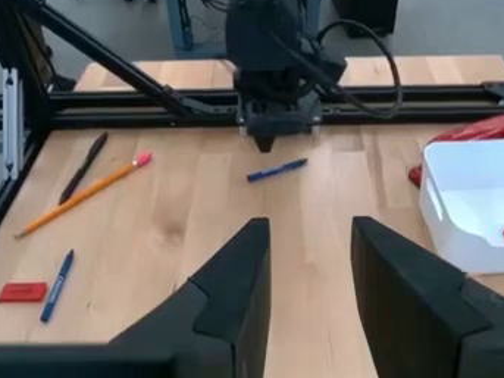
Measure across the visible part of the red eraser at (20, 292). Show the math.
Physical size: about 4.9 cm
Endpoints: (0, 292), (44, 292)
Apparent size = 44 - 0 = 44 px
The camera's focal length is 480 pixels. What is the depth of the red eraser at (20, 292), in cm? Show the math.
Distance = focal length * physical size / apparent size = 480 * 4.9 / 44 = 53.5 cm
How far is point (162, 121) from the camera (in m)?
0.73
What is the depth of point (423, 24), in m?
2.80
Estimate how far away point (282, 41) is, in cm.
40.0
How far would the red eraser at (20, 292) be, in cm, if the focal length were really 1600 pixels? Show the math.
Distance = focal length * physical size / apparent size = 1600 * 4.9 / 44 = 178.2 cm
